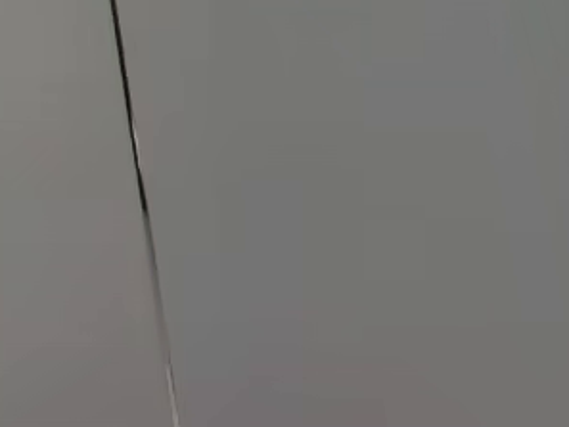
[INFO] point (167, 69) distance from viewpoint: 85.2 centimeters
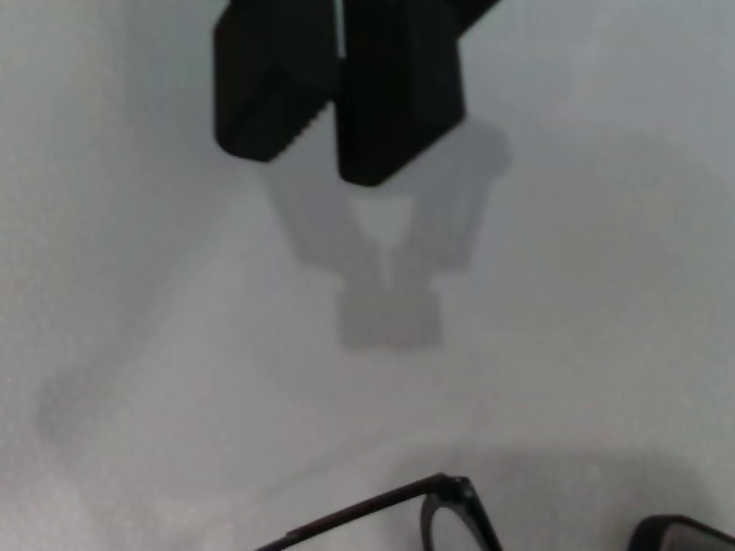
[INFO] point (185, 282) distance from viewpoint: 23.8 centimeters
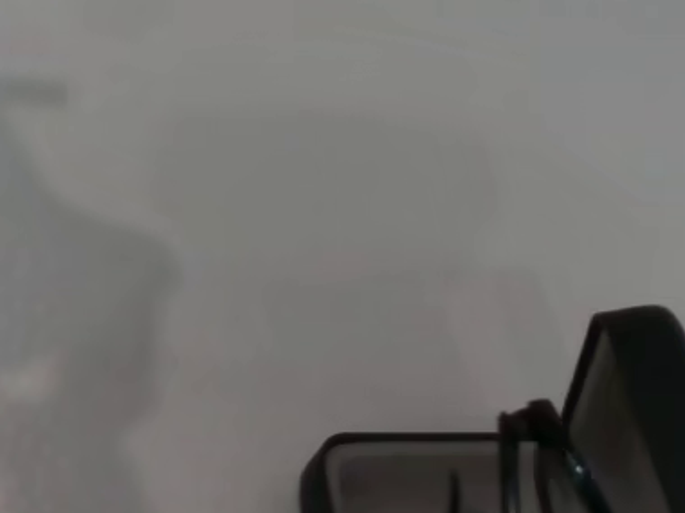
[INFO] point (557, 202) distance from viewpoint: 35.1 centimeters
